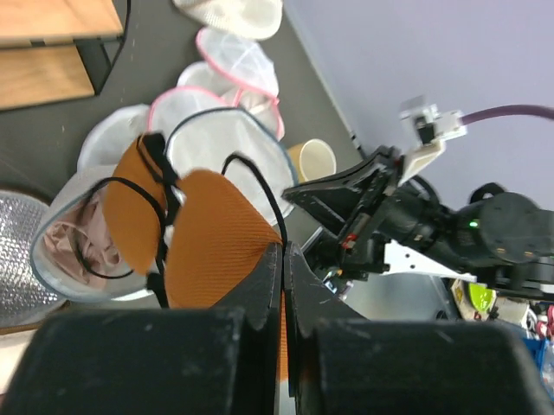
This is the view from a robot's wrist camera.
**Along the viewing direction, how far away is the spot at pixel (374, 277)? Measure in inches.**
30 in

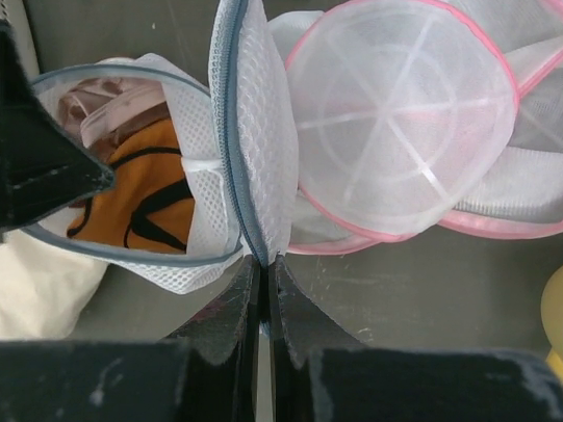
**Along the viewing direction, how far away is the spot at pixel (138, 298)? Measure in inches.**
16 in

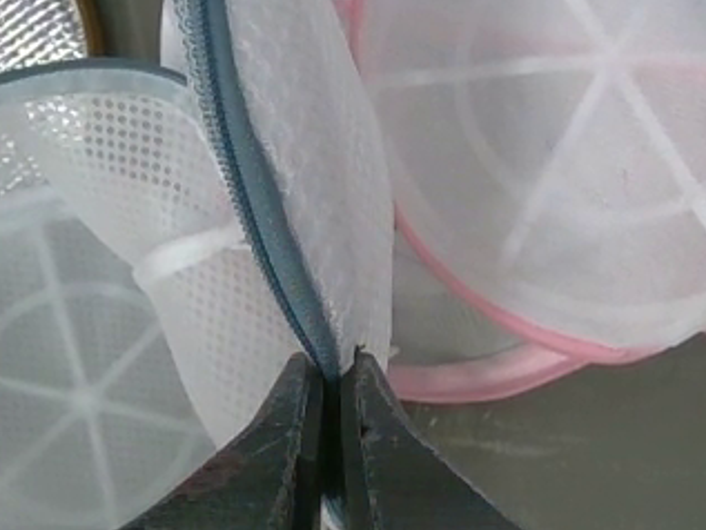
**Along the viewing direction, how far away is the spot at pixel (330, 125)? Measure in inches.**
6 in

